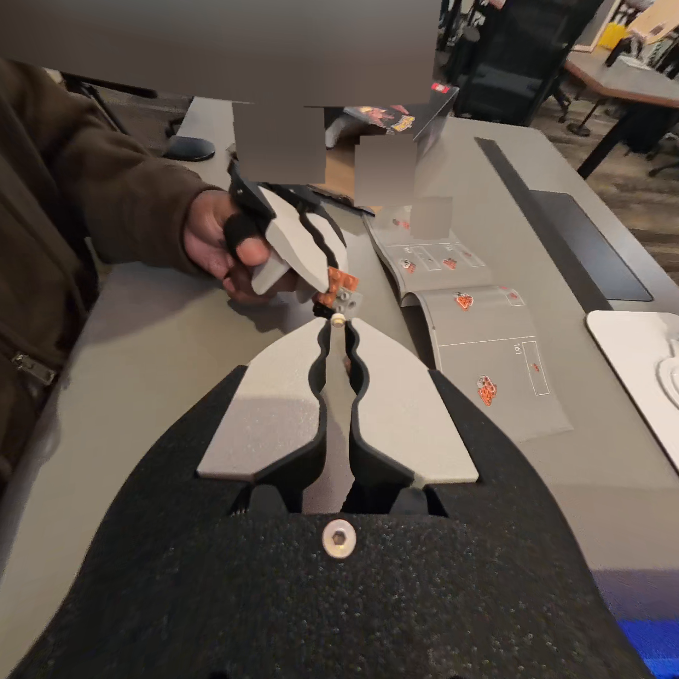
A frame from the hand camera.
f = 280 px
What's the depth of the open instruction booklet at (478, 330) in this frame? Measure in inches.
about 11.4 inches
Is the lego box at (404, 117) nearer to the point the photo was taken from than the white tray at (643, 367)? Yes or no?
no
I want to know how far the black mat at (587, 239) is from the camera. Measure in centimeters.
about 46.1 centimeters
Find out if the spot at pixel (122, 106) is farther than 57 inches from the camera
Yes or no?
yes
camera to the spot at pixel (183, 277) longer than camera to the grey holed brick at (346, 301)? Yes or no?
yes
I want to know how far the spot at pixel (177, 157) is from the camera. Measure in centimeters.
about 41.8 centimeters
